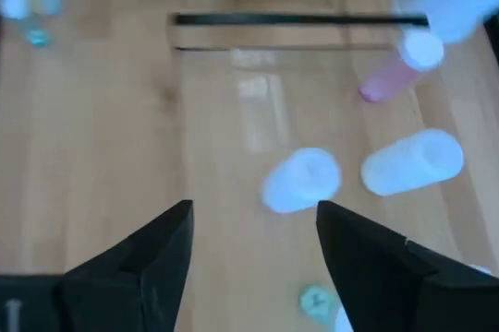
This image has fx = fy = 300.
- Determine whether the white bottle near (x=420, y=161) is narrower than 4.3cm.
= yes
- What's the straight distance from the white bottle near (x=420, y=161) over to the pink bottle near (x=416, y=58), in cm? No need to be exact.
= 7
